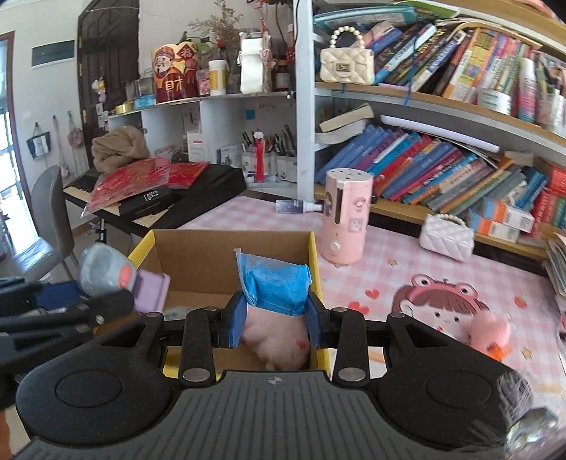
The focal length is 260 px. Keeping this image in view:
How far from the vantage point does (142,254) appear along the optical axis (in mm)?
337

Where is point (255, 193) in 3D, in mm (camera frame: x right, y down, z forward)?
(-59, -135, 839)

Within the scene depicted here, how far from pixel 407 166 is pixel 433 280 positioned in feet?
1.012

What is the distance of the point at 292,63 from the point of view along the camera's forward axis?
2.116 ft

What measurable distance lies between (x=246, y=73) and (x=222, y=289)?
0.505 meters

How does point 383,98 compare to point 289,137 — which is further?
point 289,137

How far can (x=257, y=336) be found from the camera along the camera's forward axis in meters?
0.280

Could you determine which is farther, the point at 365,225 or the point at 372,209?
the point at 372,209

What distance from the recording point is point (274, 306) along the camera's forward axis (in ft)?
0.454

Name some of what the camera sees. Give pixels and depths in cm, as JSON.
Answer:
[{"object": "bookshelves", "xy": [442, 166], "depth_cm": 54.1}]

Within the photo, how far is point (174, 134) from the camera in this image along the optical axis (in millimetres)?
1185

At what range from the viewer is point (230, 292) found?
1.368ft

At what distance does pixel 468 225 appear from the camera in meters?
0.525

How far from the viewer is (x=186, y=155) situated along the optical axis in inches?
41.58

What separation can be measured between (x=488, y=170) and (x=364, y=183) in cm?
39.6

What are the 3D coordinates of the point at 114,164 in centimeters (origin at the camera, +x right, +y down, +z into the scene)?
(-69.5, -31.1, 97.3)

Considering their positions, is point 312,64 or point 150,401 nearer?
point 150,401

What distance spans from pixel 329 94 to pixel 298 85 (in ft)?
0.425
